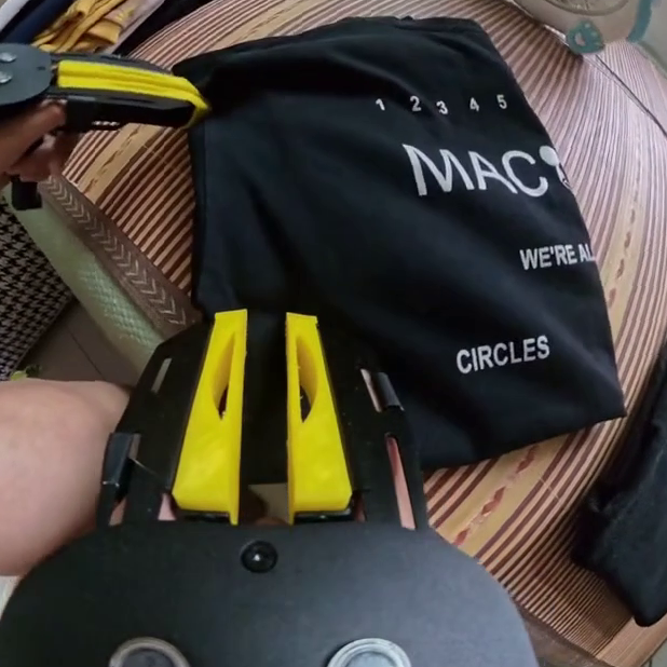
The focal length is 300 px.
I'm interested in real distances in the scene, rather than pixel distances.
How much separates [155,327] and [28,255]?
2.151ft

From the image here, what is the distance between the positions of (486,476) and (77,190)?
0.470 meters

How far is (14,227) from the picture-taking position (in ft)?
1.260

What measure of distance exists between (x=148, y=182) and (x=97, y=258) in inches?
3.59

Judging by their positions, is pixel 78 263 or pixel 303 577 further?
pixel 78 263

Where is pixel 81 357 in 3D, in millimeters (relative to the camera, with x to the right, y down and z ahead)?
(-766, 83, 708)

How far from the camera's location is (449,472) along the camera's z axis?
201mm

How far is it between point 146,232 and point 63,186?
155 millimetres

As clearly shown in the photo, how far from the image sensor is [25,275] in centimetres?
48.4

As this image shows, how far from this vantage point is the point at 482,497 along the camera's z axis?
19.9 cm

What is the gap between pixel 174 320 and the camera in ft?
0.707

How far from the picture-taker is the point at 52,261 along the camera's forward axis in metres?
0.277

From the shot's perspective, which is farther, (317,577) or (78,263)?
(78,263)

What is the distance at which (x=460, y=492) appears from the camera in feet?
0.655

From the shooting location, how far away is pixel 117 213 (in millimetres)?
225

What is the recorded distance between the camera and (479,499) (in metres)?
0.199

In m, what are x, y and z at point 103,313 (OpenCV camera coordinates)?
(-0.231, -0.019, 0.245)

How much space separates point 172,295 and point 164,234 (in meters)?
0.058

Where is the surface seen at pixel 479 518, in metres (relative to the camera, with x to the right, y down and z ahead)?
(0.118, 0.139, 0.197)

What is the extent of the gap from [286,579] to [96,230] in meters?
0.325
